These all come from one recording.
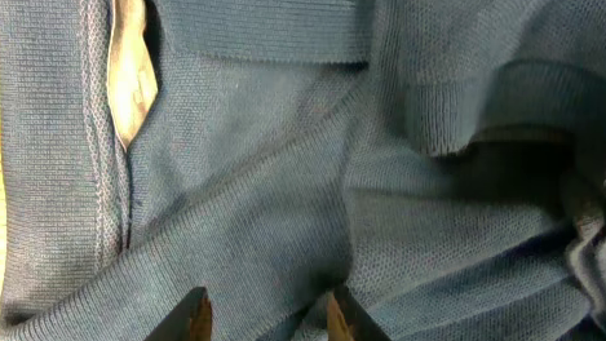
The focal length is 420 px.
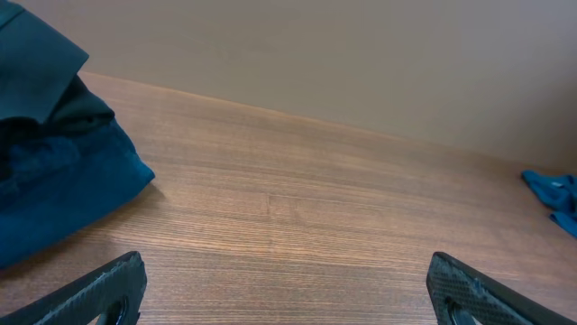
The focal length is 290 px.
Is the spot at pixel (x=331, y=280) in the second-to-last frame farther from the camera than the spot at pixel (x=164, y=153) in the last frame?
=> no
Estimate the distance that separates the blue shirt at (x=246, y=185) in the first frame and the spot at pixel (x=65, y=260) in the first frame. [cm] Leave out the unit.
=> 5.9
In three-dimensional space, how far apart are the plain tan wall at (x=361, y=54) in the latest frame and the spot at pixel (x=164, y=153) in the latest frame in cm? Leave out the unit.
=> 41.0
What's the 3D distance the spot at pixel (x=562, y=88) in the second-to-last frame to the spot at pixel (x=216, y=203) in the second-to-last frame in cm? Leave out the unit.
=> 10.0
